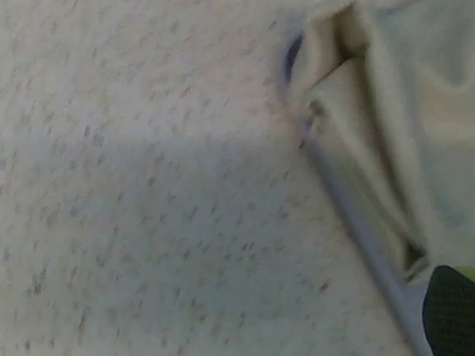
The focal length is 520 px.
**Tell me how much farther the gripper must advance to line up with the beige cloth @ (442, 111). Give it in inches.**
It's 5 inches.

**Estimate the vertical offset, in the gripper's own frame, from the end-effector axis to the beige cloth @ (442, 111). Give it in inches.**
The gripper should go 1 inch down.

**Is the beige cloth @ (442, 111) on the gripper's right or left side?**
The answer is right.

